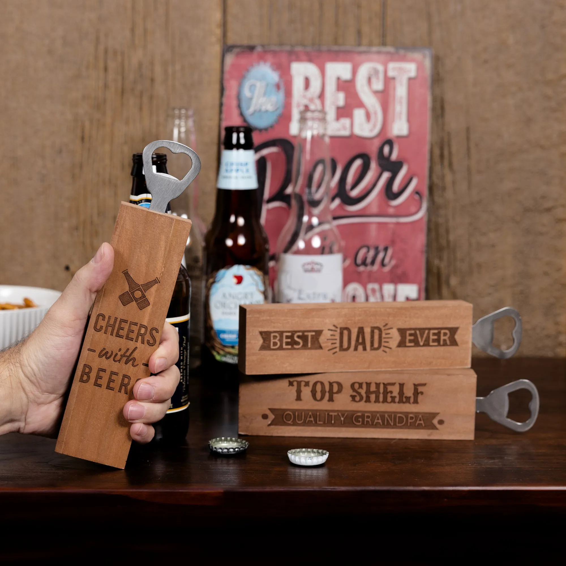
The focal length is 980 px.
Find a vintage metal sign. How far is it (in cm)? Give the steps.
Position in the image: (357, 150)
Opposite edges: (289, 48), (422, 297)
Size in pixels = √((422 - 289)² + (297 - 48)²) = 282 px
Actual size ≈ 27.1 cm
Distance = focal length · actual size / size in pixels = 980 · 27.1 / 282 = 94.2 cm
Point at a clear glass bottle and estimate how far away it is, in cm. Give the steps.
Position in the image: (198, 230)
Opposite edges: (180, 108), (198, 364)
Size in pixels = √((198 - 180)² + (364 - 108)²) = 257 px
Actual size ≈ 24.1 cm
Distance = focal length · actual size / size in pixels = 980 · 24.1 / 257 = 91.9 cm
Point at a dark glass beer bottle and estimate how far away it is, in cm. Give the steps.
Position in the image: (175, 314)
Opposite edges: (152, 155), (181, 441)
Size in pixels = √((181 - 152)² + (441 - 155)²) = 287 px
Actual size ≈ 20.6 cm
Distance = focal length · actual size / size in pixels = 980 · 20.6 / 287 = 70.3 cm
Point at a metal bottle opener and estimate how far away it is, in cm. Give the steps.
Position in the image: (165, 181)
Opposite edges: (156, 211), (176, 141)
Size in pixels = √((176 - 156)² + (211 - 141)²) = 73 px
Actual size ≈ 4.7 cm
Distance = focal length · actual size / size in pixels = 980 · 4.7 / 73 = 63.1 cm
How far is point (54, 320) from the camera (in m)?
0.65
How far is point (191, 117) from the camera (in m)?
0.93
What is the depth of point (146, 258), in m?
0.63
